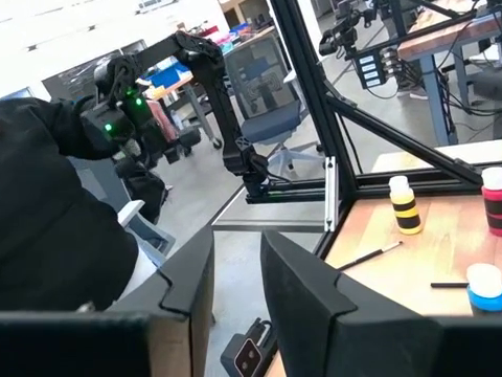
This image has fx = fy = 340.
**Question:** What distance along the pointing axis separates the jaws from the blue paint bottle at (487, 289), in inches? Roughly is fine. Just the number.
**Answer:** 7

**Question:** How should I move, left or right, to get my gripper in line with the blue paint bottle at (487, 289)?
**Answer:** right

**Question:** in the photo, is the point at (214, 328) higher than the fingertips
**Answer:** no

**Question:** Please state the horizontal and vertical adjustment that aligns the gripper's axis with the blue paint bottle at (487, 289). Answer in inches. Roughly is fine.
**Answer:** right: 11 and down: 6

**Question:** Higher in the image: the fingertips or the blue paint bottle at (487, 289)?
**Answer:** the fingertips

